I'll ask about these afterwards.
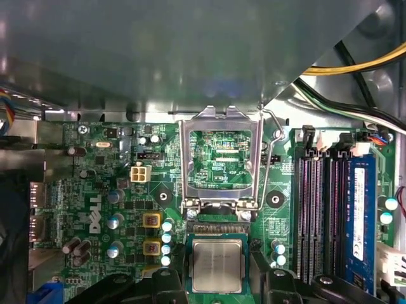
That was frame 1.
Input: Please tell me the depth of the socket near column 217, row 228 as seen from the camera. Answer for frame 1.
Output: 16.0 centimeters
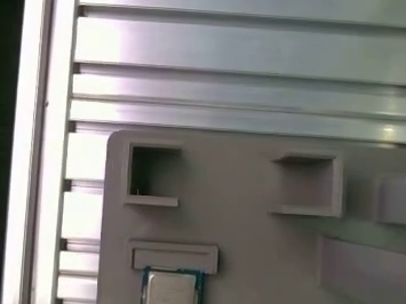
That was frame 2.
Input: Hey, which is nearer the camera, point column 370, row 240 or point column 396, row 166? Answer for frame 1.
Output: point column 370, row 240
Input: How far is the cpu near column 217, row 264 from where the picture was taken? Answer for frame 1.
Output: 15.0 centimeters
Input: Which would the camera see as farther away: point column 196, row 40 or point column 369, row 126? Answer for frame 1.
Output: point column 369, row 126
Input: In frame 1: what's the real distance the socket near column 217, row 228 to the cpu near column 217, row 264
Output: 2.1 centimeters
